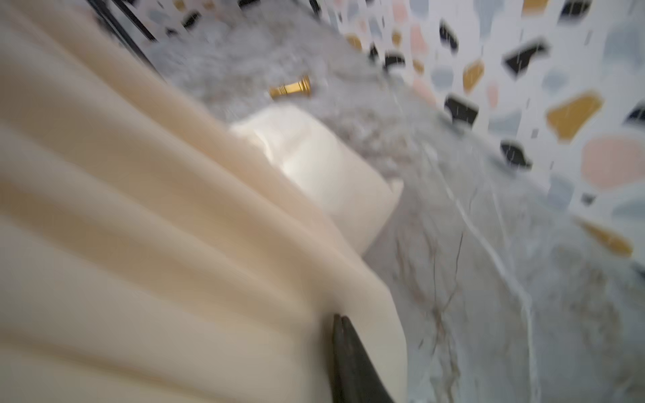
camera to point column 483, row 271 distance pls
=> 25.6 cm.
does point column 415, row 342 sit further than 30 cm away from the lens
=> No.
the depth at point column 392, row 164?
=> 31.9 cm.
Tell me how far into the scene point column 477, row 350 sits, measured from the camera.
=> 22.4 cm.
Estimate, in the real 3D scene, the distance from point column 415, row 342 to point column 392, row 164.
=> 20.3 cm.
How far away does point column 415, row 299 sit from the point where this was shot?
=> 24.4 cm.
